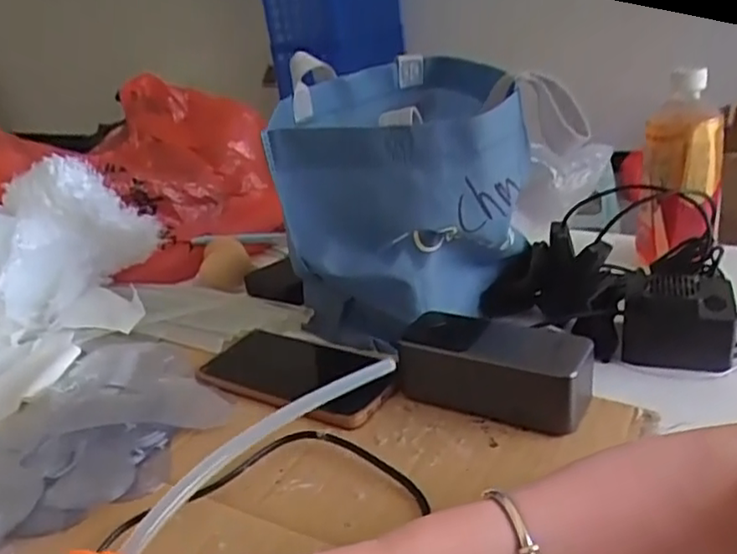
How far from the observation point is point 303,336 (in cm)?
60.7

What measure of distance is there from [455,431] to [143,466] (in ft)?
0.71

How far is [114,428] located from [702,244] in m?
0.51

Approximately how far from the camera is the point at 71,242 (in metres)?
0.69

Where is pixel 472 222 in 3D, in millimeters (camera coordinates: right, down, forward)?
(81, -42, 510)

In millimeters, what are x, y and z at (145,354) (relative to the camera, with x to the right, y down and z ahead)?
(-203, 70, 603)

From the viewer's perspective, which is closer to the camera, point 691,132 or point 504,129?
point 504,129

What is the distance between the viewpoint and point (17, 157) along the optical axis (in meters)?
0.82

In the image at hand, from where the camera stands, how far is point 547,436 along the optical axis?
43.4 cm

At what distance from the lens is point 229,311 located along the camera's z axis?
65.2 cm

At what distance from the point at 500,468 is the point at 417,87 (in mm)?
380

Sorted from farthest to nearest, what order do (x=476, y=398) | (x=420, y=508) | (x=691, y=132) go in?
(x=691, y=132) → (x=476, y=398) → (x=420, y=508)

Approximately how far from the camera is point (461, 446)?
0.44 m

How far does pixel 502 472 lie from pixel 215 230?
2.034 feet

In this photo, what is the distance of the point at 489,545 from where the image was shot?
10.40 inches

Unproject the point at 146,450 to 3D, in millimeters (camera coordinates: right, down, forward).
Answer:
(-158, 123, 469)

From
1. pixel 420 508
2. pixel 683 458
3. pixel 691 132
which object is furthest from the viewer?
pixel 691 132

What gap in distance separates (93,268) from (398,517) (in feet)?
1.58

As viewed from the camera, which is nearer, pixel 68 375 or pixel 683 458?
pixel 683 458

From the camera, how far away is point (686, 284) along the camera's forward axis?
19.54 inches

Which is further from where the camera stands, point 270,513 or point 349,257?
point 349,257

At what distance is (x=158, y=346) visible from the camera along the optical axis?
0.62 m

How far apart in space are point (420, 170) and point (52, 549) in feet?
1.12
